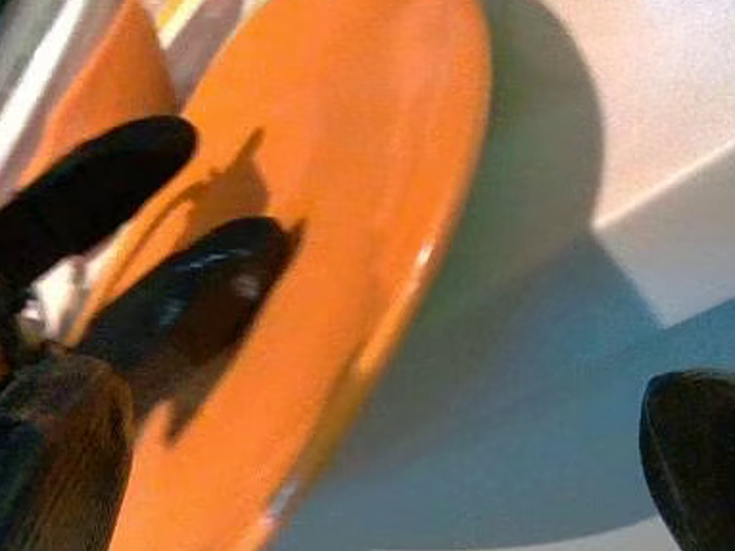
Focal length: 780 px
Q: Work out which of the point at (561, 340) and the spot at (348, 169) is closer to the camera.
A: The point at (561, 340).
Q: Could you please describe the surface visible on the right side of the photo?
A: It is a pale, whitish surface with a large bluish-grey shadow across it.
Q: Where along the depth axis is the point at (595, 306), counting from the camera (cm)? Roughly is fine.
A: 15 cm.
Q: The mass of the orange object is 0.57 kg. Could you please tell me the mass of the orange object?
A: 0.57 kg
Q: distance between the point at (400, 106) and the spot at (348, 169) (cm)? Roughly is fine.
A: 2 cm.
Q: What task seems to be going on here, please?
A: Gripping or handling a dish-like object
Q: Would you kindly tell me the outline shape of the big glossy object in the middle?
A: A rounded, elongated oval
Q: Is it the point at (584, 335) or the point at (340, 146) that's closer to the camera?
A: The point at (584, 335).
